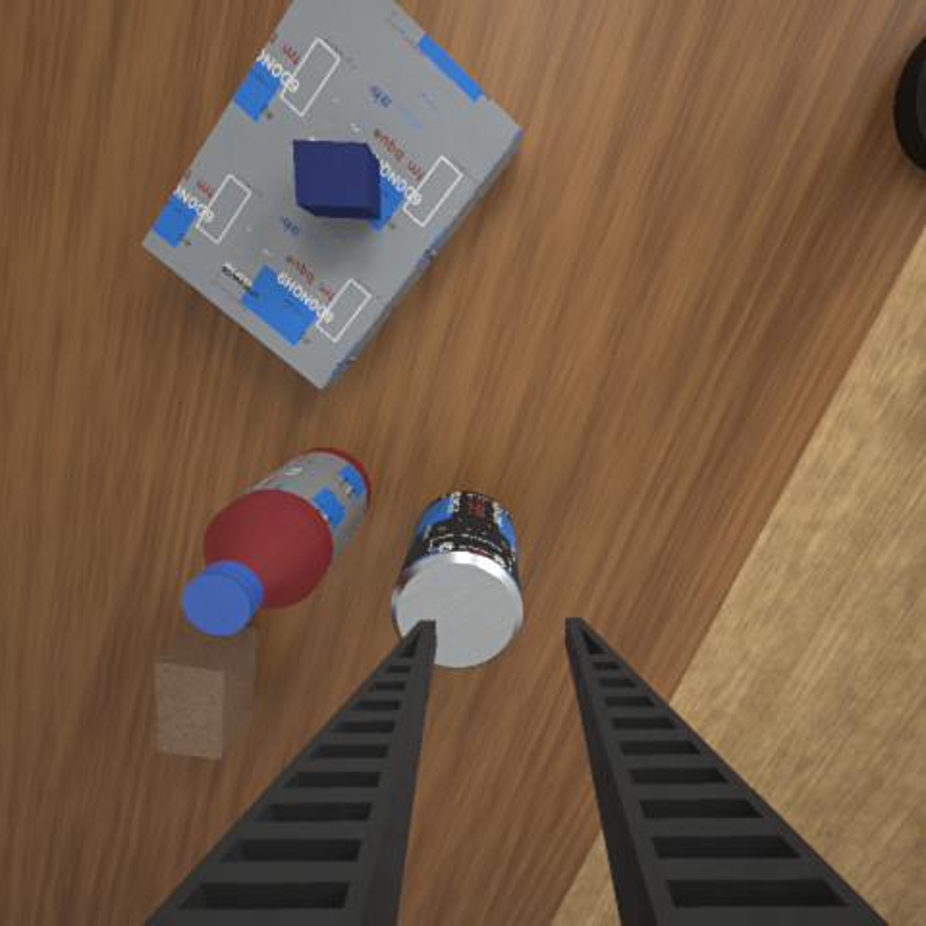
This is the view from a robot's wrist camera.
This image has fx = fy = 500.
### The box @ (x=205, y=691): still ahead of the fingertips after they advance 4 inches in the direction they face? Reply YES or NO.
YES

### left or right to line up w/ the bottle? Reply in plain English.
Left for the bottle.

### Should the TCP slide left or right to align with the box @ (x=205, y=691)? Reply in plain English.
Left for the box @ (x=205, y=691).

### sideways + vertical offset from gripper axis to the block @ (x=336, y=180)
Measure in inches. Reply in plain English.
3.3 inches left and 6.7 inches up, then it's aligned.

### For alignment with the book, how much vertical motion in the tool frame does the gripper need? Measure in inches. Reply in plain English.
Move 5.4 inches up.

